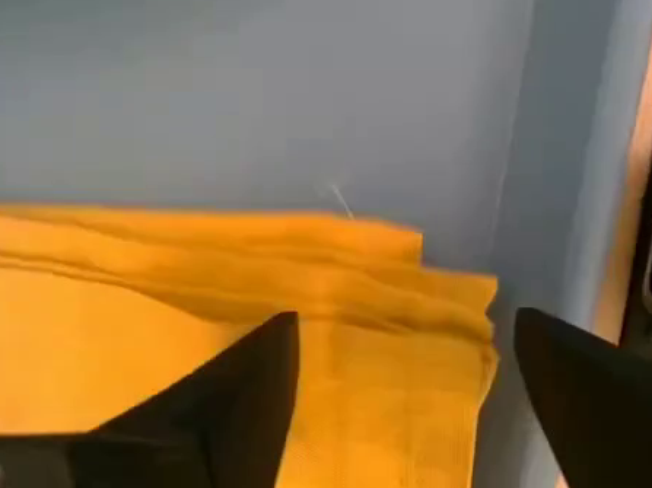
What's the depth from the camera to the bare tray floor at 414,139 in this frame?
That's 108 mm.

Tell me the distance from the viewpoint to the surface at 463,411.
The surface at 463,411 sits about 109 mm away.

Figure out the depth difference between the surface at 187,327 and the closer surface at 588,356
Close to 36 mm.

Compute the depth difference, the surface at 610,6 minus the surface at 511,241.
Estimated -20 mm.

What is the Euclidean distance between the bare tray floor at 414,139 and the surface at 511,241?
Just about 33 mm.

